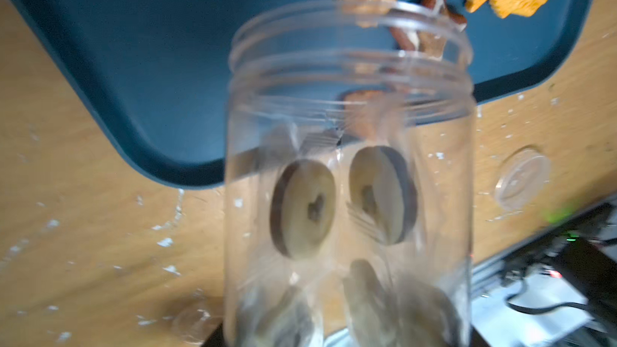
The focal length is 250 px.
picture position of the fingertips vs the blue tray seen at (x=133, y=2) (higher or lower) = lower
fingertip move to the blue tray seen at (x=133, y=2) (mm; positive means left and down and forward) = (+89, -95, +64)
